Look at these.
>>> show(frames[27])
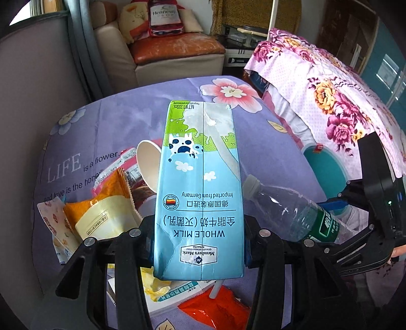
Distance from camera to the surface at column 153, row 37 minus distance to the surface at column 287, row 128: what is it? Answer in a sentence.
Along the optical axis, the surface at column 153, row 37 is offset behind the surface at column 287, row 128 by 240 millimetres.

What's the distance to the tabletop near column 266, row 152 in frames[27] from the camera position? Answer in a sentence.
Seen from the camera, the tabletop near column 266, row 152 in frames[27] lies at a depth of 270 millimetres.

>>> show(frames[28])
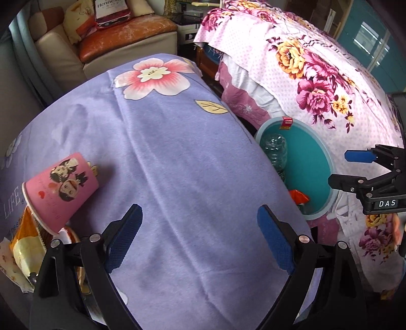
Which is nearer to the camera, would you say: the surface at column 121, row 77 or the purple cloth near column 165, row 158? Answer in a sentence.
Between the purple cloth near column 165, row 158 and the surface at column 121, row 77, the nearer to the camera turns out to be the purple cloth near column 165, row 158.

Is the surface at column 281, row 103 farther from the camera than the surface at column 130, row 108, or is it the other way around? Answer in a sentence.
Comparing the surface at column 130, row 108 and the surface at column 281, row 103, the more distant object is the surface at column 281, row 103.

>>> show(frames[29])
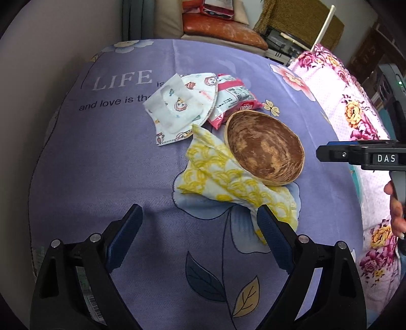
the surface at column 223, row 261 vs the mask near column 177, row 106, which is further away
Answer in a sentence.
Between the surface at column 223, row 261 and the mask near column 177, row 106, the object deeper in the scene is the mask near column 177, row 106.

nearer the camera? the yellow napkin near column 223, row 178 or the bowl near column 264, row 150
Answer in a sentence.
Looking at the yellow napkin near column 223, row 178 and the bowl near column 264, row 150, the camera sits closer to the yellow napkin.

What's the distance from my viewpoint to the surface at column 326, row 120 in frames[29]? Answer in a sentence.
The surface at column 326, row 120 in frames[29] sits 288 millimetres from the camera.

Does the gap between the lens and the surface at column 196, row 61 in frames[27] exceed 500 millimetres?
Yes.

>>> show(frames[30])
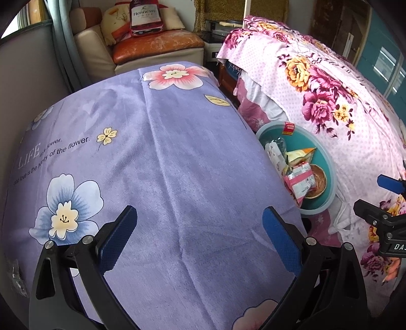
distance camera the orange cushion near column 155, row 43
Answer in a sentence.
Looking through the camera, the orange cushion near column 155, row 43 is about 772 millimetres away.

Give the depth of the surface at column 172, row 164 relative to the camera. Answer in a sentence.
The distance between the lens and the surface at column 172, row 164 is 206 millimetres.

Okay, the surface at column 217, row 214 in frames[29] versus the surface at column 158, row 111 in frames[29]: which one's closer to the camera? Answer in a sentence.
From the camera's viewpoint, the closer of the surface at column 217, row 214 in frames[29] and the surface at column 158, row 111 in frames[29] is the surface at column 217, row 214 in frames[29].

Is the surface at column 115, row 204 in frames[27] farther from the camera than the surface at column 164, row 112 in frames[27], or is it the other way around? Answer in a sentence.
Of the surface at column 115, row 204 in frames[27] and the surface at column 164, row 112 in frames[27], the one sitting further away is the surface at column 164, row 112 in frames[27].

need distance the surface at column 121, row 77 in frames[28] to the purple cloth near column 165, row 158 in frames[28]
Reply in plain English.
Straight-line distance, the surface at column 121, row 77 in frames[28] to the purple cloth near column 165, row 158 in frames[28]: 214 millimetres.

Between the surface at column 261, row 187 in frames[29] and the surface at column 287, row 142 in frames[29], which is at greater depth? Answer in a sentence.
Checking the surface at column 261, row 187 in frames[29] against the surface at column 287, row 142 in frames[29], the farther from the camera turns out to be the surface at column 287, row 142 in frames[29].

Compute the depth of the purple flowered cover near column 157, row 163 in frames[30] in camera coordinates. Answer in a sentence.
The depth of the purple flowered cover near column 157, row 163 in frames[30] is 207 millimetres.

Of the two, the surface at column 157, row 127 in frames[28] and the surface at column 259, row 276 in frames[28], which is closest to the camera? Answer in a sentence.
Between the surface at column 157, row 127 in frames[28] and the surface at column 259, row 276 in frames[28], the one closer to the camera is the surface at column 259, row 276 in frames[28].

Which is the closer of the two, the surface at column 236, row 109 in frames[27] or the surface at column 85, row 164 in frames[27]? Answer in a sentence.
Measured from the camera, the closer of the surface at column 236, row 109 in frames[27] and the surface at column 85, row 164 in frames[27] is the surface at column 85, row 164 in frames[27].

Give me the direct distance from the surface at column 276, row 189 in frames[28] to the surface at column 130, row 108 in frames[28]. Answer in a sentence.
The distance from the surface at column 276, row 189 in frames[28] to the surface at column 130, row 108 in frames[28] is 244 millimetres.

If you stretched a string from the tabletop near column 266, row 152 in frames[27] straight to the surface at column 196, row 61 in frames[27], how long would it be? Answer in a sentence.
The straight-line distance between the tabletop near column 266, row 152 in frames[27] and the surface at column 196, row 61 in frames[27] is 920 millimetres.

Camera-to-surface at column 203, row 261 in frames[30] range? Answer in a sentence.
The image puts the surface at column 203, row 261 in frames[30] at a depth of 145 millimetres.

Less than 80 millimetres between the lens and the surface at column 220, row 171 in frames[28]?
No.

